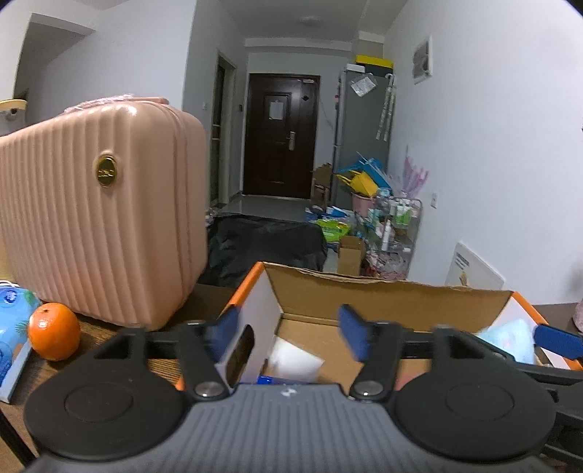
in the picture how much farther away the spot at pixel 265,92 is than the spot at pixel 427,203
Approximately 235 centimetres.
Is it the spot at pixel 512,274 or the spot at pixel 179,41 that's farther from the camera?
The spot at pixel 179,41.
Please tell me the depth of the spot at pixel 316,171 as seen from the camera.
Approximately 413 centimetres.
